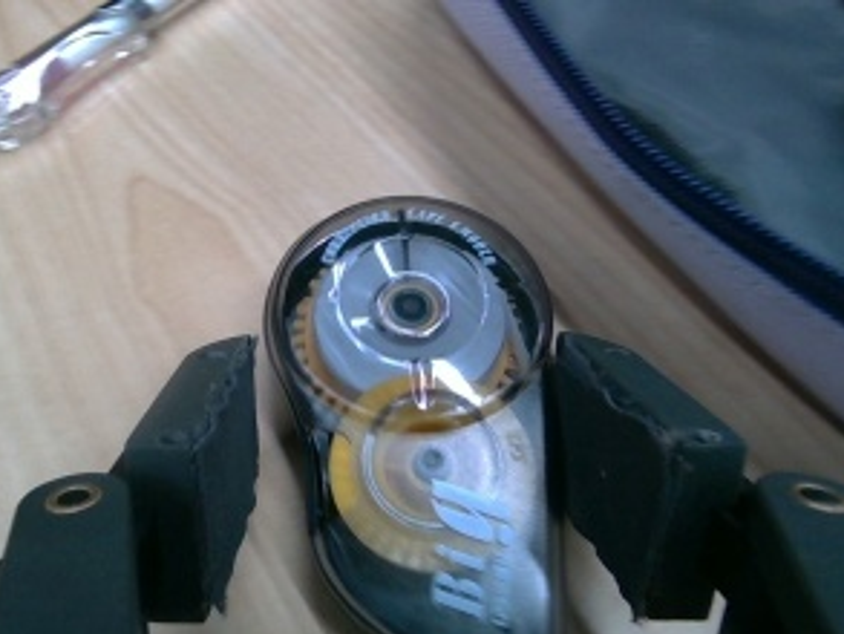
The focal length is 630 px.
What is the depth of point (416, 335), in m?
0.09
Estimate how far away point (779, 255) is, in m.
0.09
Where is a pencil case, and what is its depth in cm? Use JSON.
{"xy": [687, 93], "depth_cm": 13.3}
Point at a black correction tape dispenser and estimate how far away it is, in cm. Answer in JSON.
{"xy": [407, 309], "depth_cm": 9.5}
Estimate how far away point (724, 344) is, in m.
0.12
